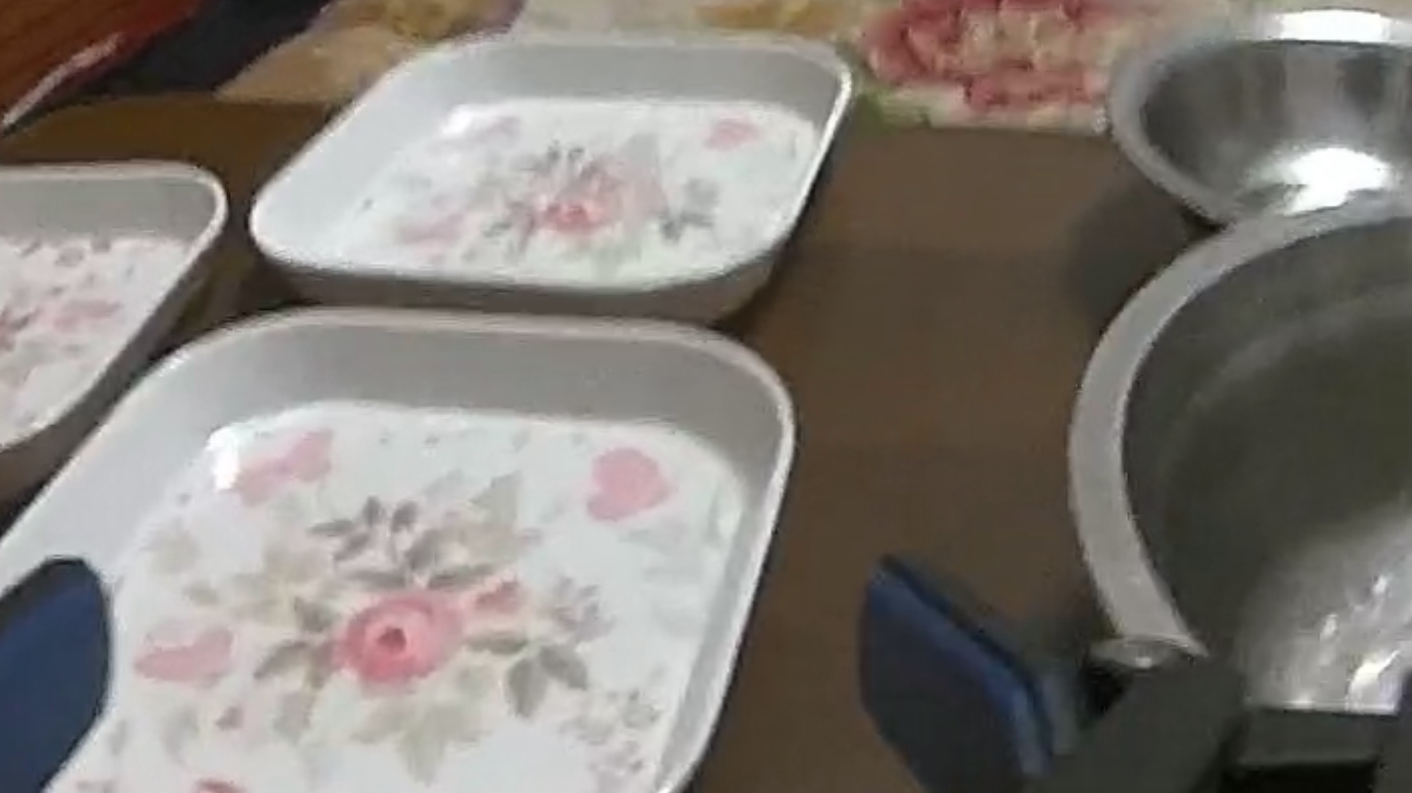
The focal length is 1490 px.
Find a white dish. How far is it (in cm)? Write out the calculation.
Location: (643, 179)
Endpoints: (277, 178), (818, 178)
Size in the image = 818 - 277 = 541 px
True size ≈ 14.5 cm
Depth = focal length · true size / size in the image = 1490 · 14.5 / 541 = 39.9 cm
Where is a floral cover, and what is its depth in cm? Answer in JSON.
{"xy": [966, 7], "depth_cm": 117.6}
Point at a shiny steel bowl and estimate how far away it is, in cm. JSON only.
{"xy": [1288, 107], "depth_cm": 34.5}
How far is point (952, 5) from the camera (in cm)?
118.2
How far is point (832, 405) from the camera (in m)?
0.310
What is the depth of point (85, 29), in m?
1.192
